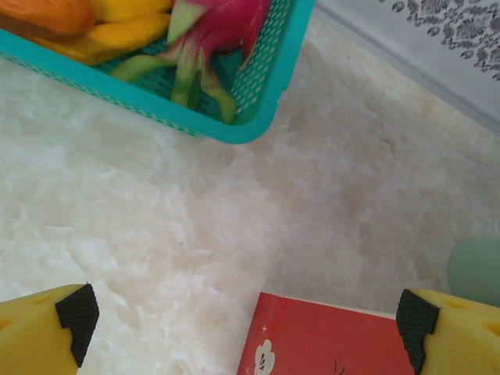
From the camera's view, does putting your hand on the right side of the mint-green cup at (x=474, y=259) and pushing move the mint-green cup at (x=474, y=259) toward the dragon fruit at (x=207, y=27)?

yes

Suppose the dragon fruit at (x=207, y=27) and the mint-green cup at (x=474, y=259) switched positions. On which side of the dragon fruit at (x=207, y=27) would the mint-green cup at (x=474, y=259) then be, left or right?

left

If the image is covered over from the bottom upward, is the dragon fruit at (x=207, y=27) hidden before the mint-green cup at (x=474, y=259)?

no

